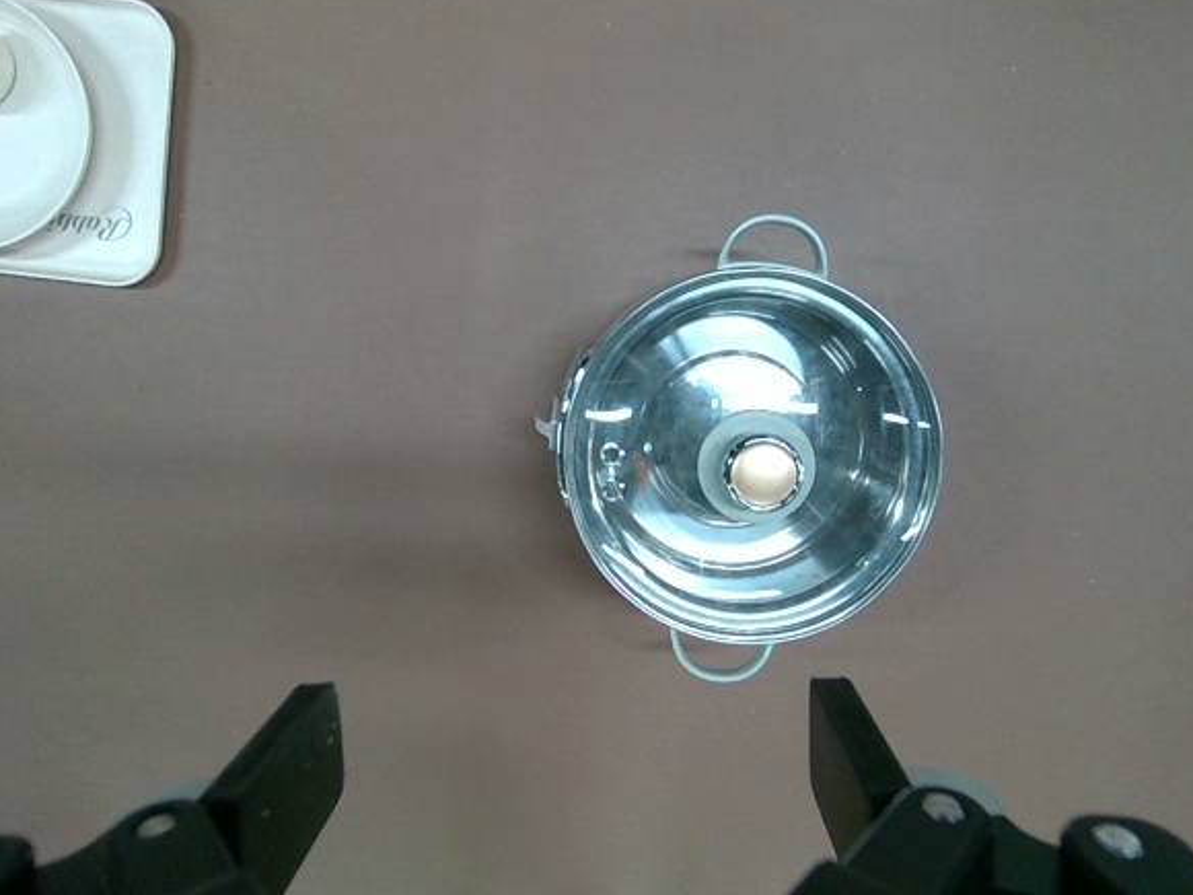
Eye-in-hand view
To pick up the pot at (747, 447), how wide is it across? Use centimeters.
approximately 24.3 cm
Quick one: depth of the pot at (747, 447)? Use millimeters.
approximately 448 mm
